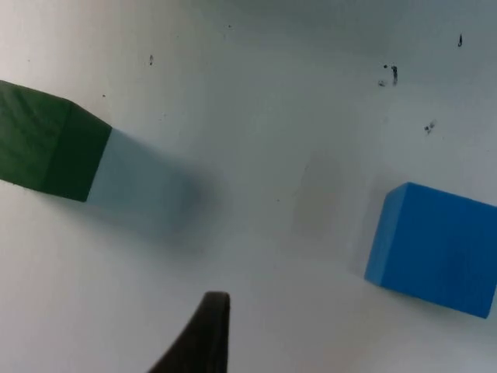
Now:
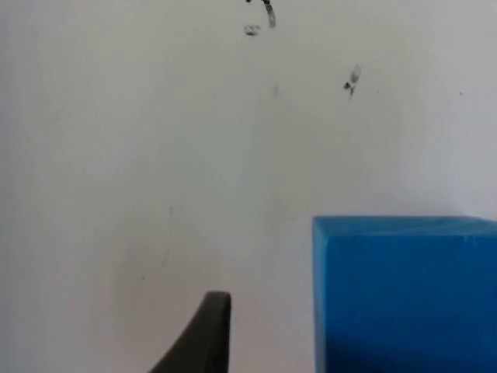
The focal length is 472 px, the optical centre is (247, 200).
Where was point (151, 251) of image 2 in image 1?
[286, 185]
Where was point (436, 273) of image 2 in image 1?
[456, 215]
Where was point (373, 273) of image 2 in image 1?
[425, 206]
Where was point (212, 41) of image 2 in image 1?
[357, 82]
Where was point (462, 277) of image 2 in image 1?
[468, 220]
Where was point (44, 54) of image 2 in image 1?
[260, 61]
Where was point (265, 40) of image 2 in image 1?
[388, 90]
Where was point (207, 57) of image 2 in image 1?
[352, 90]
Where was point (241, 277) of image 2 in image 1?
[334, 215]
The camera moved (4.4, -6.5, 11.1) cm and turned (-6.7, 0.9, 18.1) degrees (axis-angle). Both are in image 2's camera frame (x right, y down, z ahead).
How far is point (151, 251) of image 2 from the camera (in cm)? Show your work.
Same point in image 1: (286, 185)
Lens distortion: small
Without the rotation = (286, 185) rotated by (6.7, -0.9, -18.1) degrees = (264, 120)
Parallax in y = 120 - 251 = -131 px
Pixels from centre = 120 - 200 = -80 px
Depth = (focal length × move down - pixels from centre × move ahead) / parallax = (472 × (-6.5) - (-80) × 11.1) / (-131) = (-3068 - (-888)) / (-131) = -2180 / (-131) = 16.6 cm
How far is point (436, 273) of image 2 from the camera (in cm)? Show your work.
Same point in image 1: (456, 215)
Lens distortion: small
Without the rotation = (456, 215) rotated by (6.7, -0.9, -18.1) degrees = (435, 96)
Parallax in y = 96 - 273 = -177 px
Pixels from centre = 96 - 200 = -104 px
Depth = (focal length × move down - pixels from centre × move ahead) / parallax = (472 × (-6.5) - (-104) × 11.1) / (-177) = (-3068 - (-1154.4)) / (-177) = -1913.6 / (-177) = 10.8 cm
